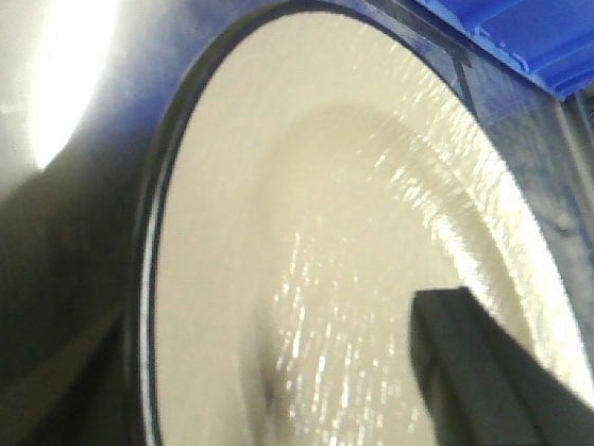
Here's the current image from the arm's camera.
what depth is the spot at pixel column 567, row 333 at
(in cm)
23.7 cm
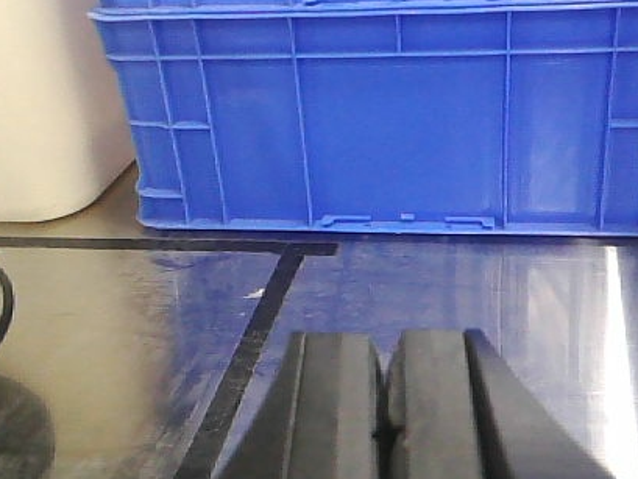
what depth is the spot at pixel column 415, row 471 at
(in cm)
8.4 cm
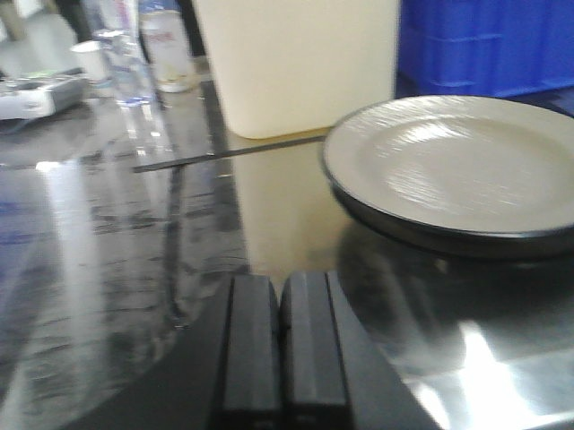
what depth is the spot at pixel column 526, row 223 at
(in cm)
27.4 cm
